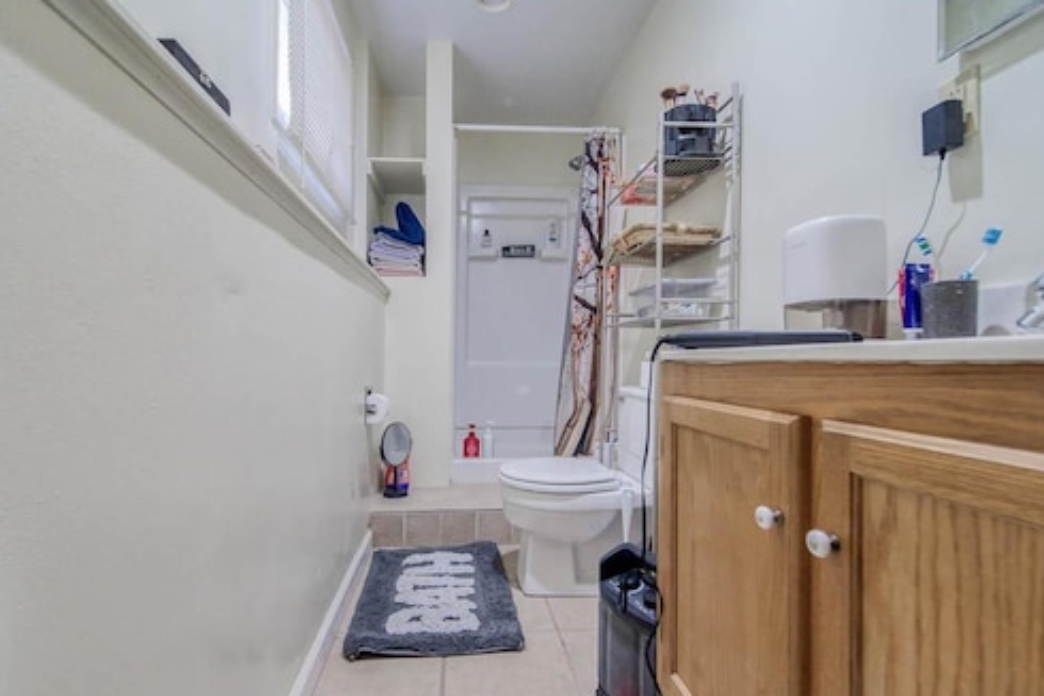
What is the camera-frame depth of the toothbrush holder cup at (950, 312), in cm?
86.3
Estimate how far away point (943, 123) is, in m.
0.960
